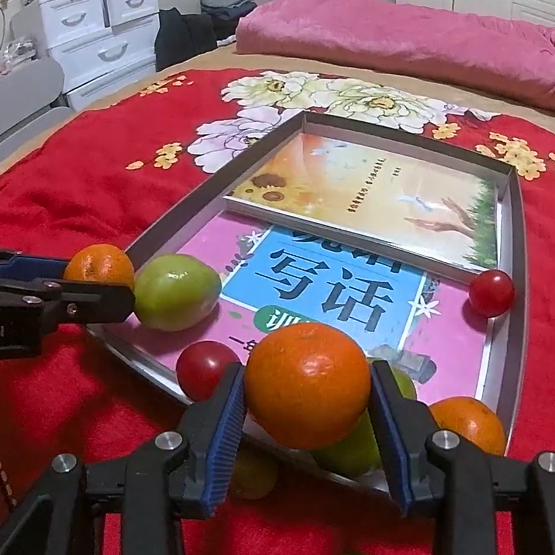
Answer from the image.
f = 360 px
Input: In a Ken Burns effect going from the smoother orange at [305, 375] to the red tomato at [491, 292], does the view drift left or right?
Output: right
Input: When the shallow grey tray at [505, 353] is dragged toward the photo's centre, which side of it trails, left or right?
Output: right
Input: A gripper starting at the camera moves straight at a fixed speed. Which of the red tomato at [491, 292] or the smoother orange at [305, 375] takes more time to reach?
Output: the red tomato
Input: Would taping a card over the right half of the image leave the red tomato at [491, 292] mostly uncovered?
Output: no
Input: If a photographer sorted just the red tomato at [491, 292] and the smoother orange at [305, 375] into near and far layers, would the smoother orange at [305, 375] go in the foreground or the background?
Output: the foreground
